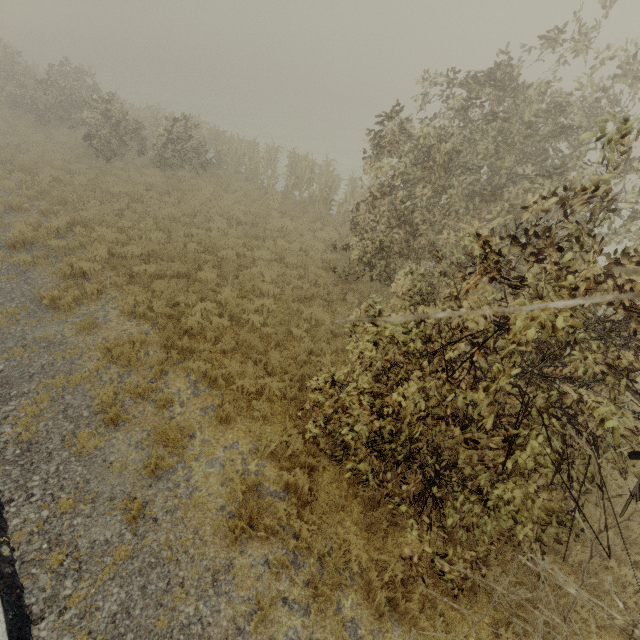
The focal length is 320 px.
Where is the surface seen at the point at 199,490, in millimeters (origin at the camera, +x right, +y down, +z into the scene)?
(-1996, 2824, 5301)

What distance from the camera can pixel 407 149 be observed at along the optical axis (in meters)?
8.00

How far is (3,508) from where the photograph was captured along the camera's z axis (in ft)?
15.3

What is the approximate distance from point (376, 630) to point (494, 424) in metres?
3.29

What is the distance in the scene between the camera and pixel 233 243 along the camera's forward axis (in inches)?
456

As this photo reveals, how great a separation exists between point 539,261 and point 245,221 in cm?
1211

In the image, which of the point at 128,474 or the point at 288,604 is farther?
the point at 128,474

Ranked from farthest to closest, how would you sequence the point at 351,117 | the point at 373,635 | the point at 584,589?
the point at 351,117
the point at 584,589
the point at 373,635

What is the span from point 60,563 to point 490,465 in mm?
5591

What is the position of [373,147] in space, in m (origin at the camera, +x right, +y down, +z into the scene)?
(1.31, -4.22, 7.82)

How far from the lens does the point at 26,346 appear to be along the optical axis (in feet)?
22.9

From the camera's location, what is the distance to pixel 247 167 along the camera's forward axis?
17844 mm

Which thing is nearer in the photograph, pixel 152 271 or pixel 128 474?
pixel 128 474

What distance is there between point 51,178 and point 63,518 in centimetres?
1390

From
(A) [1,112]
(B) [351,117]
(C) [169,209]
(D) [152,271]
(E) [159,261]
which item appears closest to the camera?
(D) [152,271]

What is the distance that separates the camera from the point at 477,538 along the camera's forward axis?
4.01m

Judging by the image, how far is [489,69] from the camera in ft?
25.1

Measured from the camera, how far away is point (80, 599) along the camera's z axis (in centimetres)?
405

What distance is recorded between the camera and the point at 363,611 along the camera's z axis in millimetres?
4465

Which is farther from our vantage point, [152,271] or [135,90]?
[135,90]

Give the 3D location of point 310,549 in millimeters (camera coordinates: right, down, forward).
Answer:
(-144, 3485, 4859)
